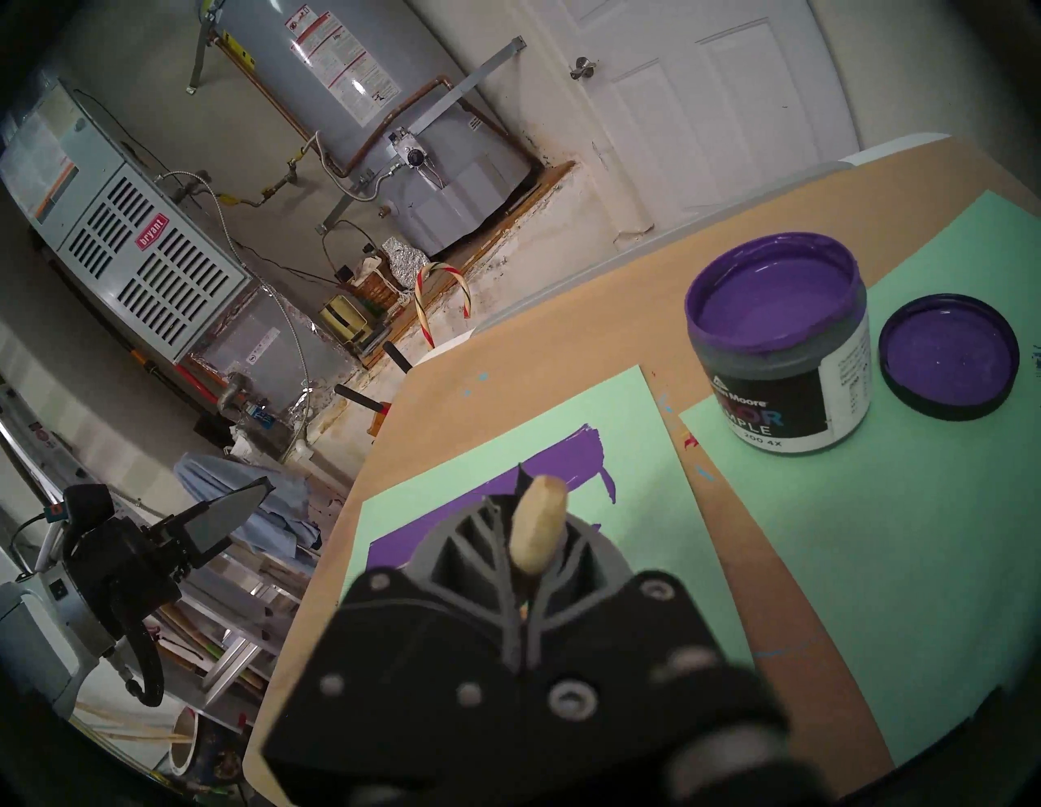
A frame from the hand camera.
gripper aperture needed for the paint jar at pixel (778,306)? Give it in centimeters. 6.5
